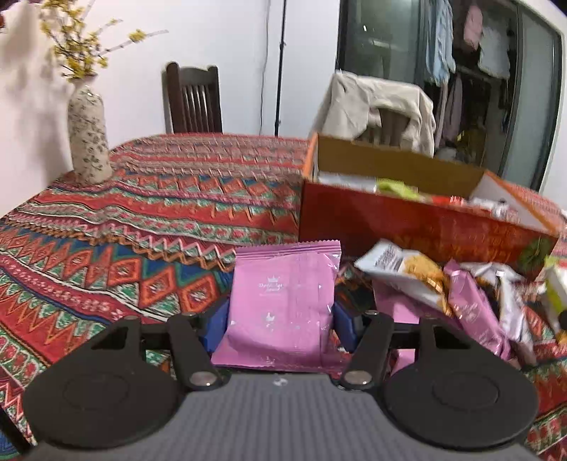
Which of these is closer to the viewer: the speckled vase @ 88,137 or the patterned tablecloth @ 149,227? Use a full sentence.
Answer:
Of the two, the speckled vase @ 88,137 and the patterned tablecloth @ 149,227, the one nearest the camera is the patterned tablecloth.
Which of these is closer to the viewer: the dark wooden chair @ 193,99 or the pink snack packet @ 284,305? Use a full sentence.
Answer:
Of the two, the dark wooden chair @ 193,99 and the pink snack packet @ 284,305, the one nearest the camera is the pink snack packet.
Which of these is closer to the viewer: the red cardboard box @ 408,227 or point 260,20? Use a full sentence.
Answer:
Of the two, the red cardboard box @ 408,227 and point 260,20, the one nearest the camera is the red cardboard box @ 408,227.
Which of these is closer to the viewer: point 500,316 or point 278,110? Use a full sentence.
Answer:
Of the two, point 500,316 and point 278,110, the one nearest the camera is point 500,316.
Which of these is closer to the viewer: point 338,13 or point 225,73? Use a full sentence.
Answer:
Of the two, point 338,13 and point 225,73, the one nearest the camera is point 225,73.
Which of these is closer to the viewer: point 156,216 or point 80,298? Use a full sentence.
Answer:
Of the two, point 156,216 and point 80,298, the one nearest the camera is point 80,298.
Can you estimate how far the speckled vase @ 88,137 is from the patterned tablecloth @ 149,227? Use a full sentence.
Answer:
The Euclidean distance from the patterned tablecloth @ 149,227 to the speckled vase @ 88,137 measures 23.6 cm.
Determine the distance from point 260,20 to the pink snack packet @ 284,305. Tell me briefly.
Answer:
Straight-line distance, point 260,20 to the pink snack packet @ 284,305: 184.6 cm.
